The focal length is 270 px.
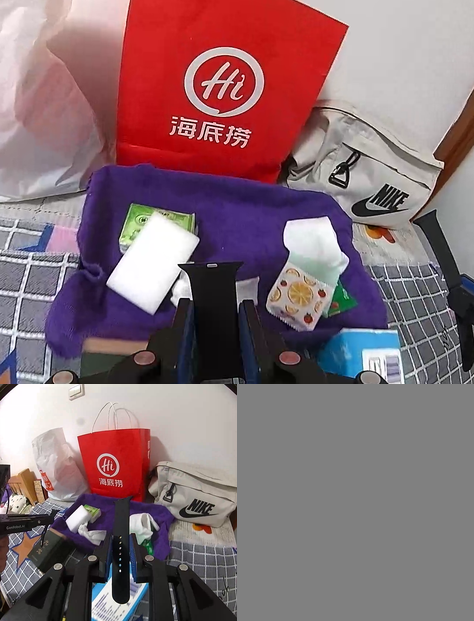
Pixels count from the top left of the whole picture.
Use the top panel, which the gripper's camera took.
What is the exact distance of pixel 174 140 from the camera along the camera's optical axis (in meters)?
0.318

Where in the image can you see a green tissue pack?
(141, 220)

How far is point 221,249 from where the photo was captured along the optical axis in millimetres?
302

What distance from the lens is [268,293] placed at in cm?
26.3

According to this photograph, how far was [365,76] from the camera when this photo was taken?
1.371 ft

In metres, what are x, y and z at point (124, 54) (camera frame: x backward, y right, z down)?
(-0.238, -0.111, -0.150)

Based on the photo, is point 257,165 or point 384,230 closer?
point 257,165

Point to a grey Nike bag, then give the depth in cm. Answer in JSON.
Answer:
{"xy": [363, 181], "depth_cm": 38.9}

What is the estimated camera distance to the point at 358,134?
364mm

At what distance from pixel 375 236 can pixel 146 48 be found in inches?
18.26

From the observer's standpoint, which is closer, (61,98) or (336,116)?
(61,98)

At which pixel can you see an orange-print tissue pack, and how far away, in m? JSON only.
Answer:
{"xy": [300, 294], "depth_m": 0.267}

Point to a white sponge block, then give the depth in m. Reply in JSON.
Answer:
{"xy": [154, 268], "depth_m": 0.211}

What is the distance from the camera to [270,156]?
1.158ft

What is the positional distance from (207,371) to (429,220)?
0.181m

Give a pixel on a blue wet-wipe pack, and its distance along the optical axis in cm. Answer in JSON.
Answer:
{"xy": [372, 364], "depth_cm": 19.0}

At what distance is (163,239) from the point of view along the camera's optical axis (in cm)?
22.3

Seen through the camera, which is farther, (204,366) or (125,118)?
(125,118)

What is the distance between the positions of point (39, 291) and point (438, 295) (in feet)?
2.089

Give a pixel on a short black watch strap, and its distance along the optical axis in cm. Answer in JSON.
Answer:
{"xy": [217, 316], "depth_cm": 11.3}

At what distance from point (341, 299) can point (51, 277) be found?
331mm

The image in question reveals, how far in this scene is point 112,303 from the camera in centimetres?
21.1

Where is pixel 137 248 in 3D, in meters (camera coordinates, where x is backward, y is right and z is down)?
(-0.214, -0.085, 0.047)
